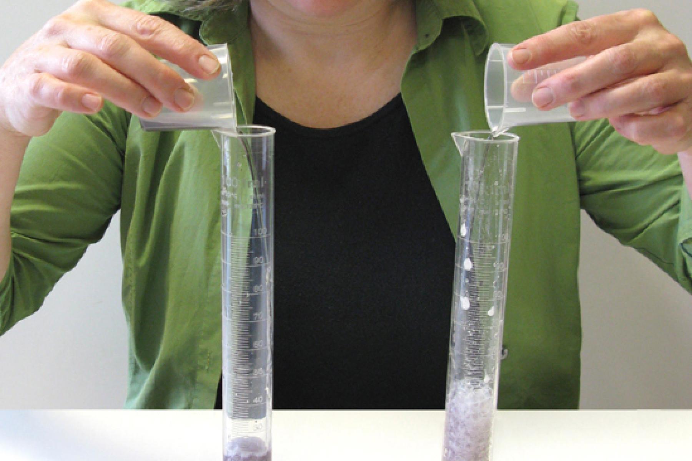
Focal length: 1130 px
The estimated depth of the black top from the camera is 34.6 inches.
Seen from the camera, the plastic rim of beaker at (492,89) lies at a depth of 27.4 inches.
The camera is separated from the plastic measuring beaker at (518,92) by 26.4 inches.
